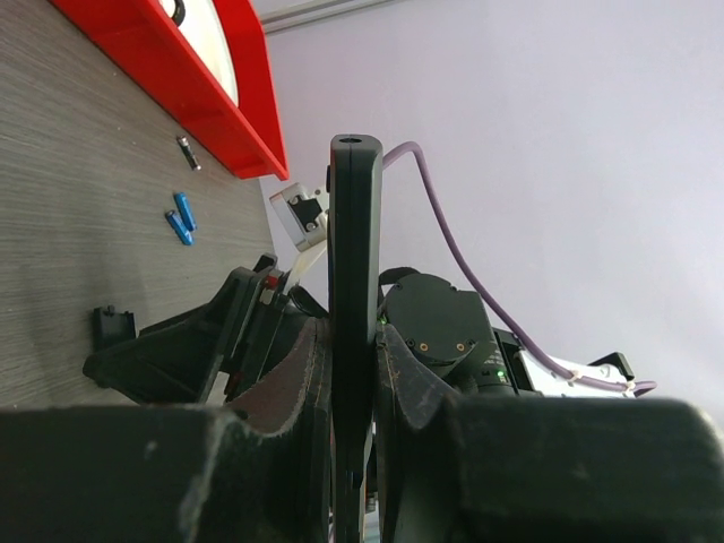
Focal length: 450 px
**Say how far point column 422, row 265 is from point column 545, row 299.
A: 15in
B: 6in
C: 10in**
C

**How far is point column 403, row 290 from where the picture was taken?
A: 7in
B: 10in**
B

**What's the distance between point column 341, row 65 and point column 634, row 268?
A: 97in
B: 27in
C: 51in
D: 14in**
B

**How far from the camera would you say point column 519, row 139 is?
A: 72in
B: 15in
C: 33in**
C

